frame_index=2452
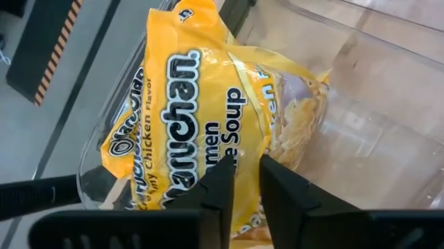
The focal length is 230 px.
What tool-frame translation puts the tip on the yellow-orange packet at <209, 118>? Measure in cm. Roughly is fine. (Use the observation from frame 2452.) left: 2, up: 2, forward: 1
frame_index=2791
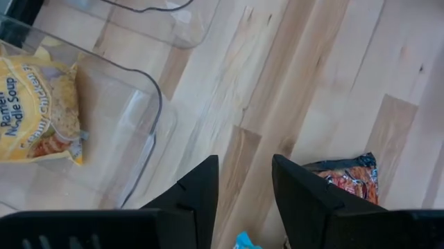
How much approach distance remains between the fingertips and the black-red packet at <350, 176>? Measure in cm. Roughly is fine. 13
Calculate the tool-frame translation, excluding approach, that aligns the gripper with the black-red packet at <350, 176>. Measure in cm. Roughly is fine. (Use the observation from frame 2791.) right: 14, down: 9
